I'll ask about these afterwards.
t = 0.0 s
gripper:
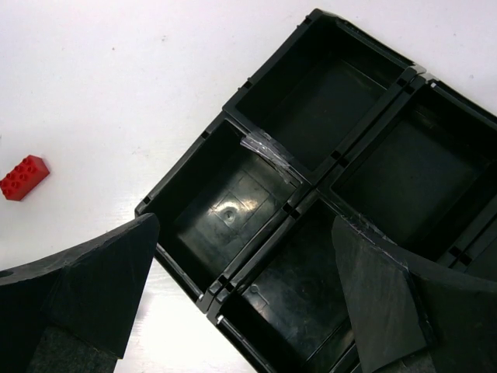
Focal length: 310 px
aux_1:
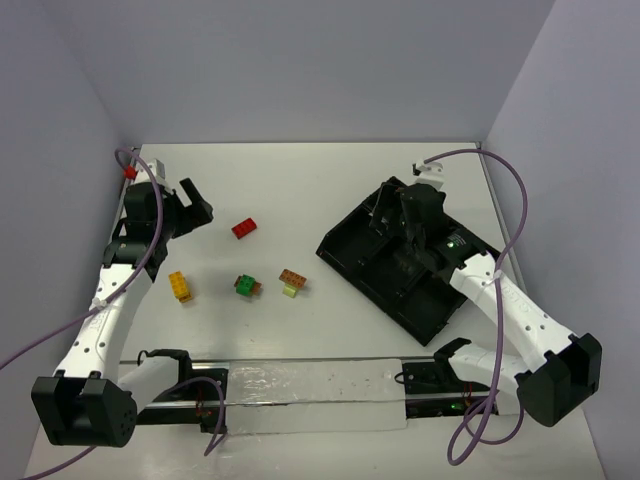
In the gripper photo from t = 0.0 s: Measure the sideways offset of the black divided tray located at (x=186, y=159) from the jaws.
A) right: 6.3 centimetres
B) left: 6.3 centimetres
B
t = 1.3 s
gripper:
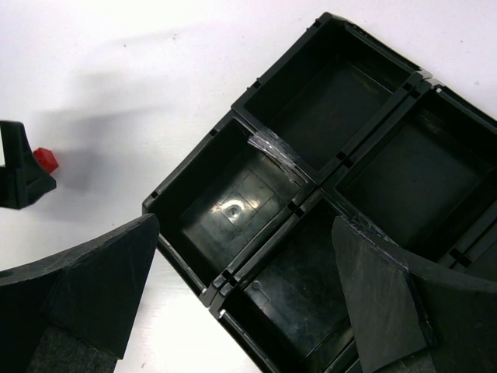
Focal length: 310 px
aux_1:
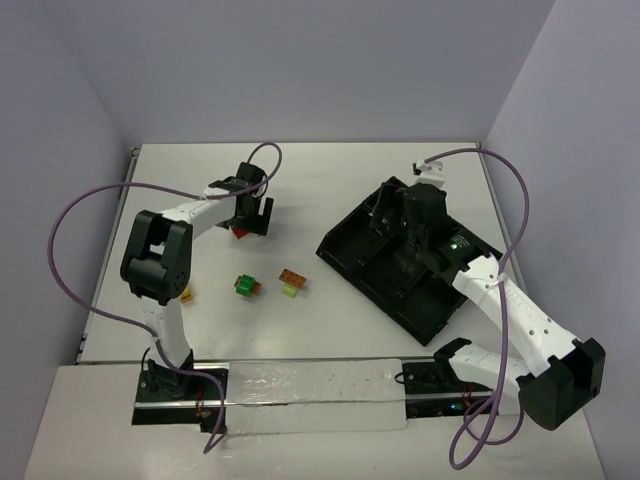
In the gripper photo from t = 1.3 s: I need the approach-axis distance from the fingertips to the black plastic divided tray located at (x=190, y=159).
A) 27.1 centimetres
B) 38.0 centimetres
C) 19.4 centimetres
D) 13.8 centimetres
D
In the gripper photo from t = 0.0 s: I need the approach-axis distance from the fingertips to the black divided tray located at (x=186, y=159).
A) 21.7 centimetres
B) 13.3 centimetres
B
